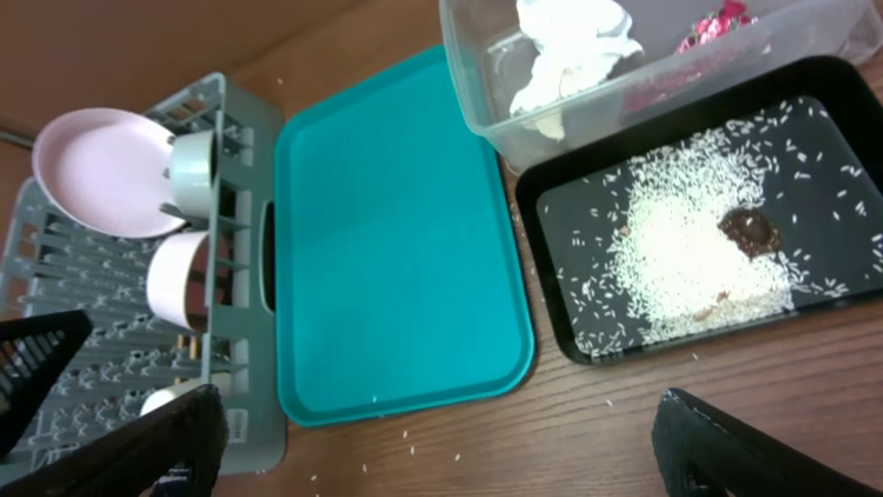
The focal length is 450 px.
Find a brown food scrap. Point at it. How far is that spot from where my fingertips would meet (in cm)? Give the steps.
Where the fingertips would meet: pixel (436, 411), depth ≈ 9.5 cm
Brown food scrap: pixel (747, 227), depth ≈ 34.2 cm
Forward = object depth − fingertip depth = 34.2 − 9.5 = 24.7 cm
Right of the fingertips ≈ 23.9 cm
Down from the fingertips ≈ -5.0 cm
Total distance = √(forward² + right² + down²) = √(24.7² + 23.9² + (-5.0)²) = 34.7 cm
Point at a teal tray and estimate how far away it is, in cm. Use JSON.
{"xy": [406, 330], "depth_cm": 47.5}
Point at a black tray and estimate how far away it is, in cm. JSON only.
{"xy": [820, 83], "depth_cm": 35.8}
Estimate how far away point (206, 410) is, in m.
0.09
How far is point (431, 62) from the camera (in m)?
0.56
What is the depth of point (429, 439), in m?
0.43
